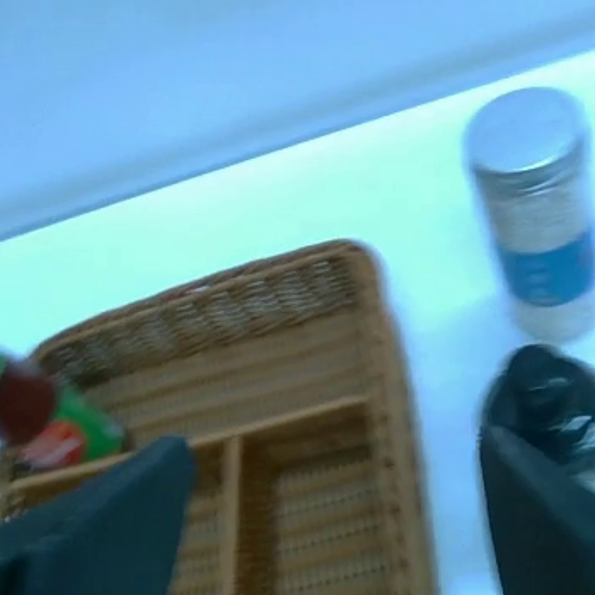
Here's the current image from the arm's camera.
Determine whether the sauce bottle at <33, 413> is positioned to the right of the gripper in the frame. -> No.
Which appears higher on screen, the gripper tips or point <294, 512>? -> The gripper tips.
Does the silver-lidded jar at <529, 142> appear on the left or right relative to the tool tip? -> right
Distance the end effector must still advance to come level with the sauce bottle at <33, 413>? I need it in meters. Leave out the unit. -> 0.159
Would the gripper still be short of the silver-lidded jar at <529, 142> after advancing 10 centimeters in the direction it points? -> Yes.
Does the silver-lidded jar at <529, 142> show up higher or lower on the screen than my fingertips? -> Higher.
